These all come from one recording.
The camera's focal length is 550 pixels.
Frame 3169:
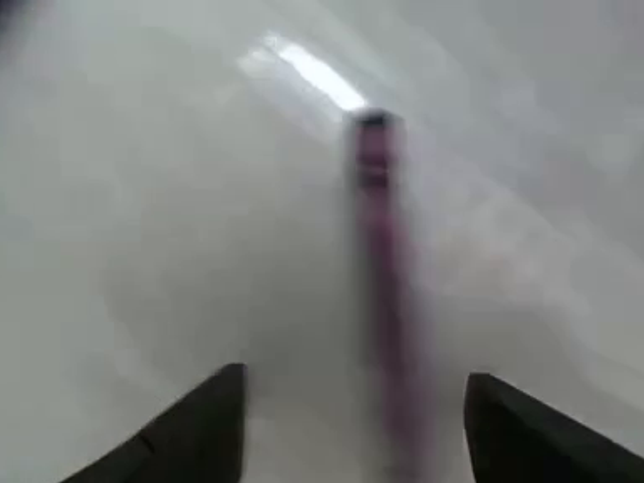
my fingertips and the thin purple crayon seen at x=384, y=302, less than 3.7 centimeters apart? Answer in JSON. {"answer": true}
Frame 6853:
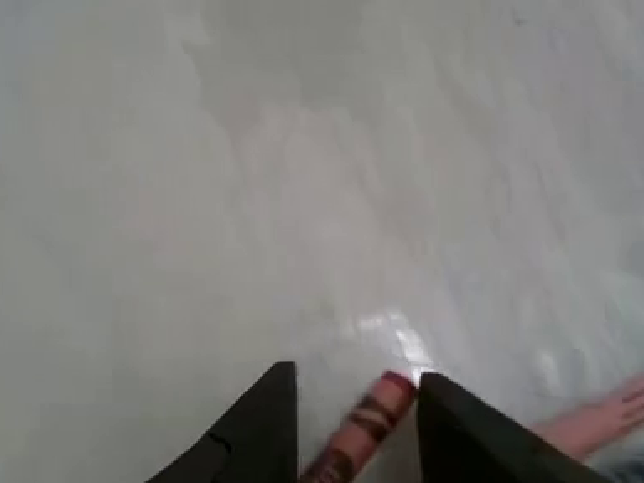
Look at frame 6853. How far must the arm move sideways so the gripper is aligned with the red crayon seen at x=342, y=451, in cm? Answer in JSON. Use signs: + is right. {"right_cm": -0.4}
